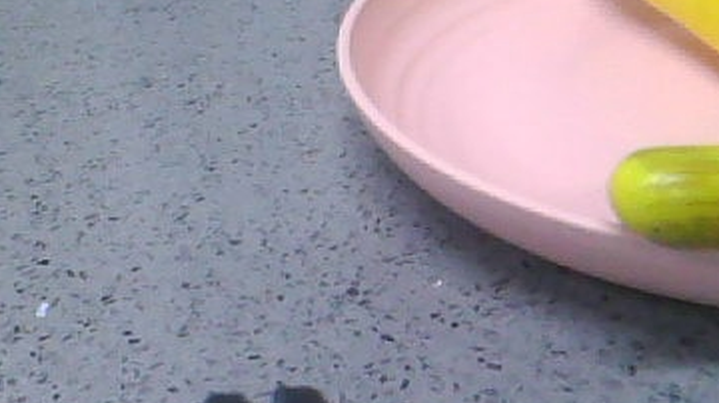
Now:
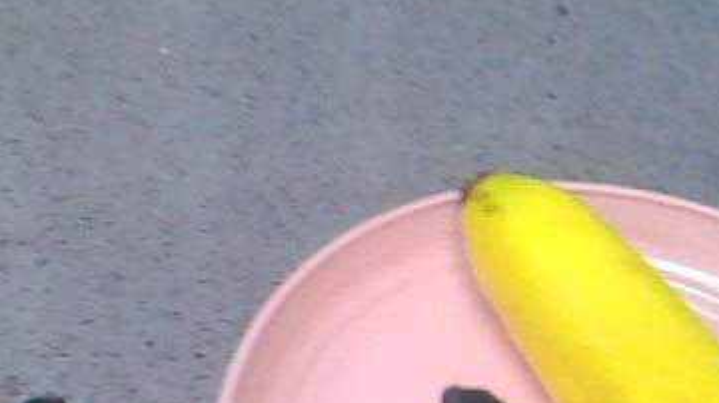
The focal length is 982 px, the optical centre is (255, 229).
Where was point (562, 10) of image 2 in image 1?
out of view
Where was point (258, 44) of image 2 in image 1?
out of view
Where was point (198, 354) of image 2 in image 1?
[318, 59]
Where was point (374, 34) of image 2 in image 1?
out of view
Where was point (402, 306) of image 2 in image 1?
[523, 2]
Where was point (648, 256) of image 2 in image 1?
out of view
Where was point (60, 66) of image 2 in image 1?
out of view
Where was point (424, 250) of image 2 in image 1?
out of view
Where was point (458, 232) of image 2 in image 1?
out of view
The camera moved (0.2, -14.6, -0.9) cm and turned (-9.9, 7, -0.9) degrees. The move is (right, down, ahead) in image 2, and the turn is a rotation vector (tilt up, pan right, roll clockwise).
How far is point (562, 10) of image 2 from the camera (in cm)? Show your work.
In image 1: out of view, so can't triangulate
Depth by eye ≈ 44.6 cm
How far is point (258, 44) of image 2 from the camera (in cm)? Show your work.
In image 1: out of view, so can't triangulate
Depth by eye ≈ 42.8 cm
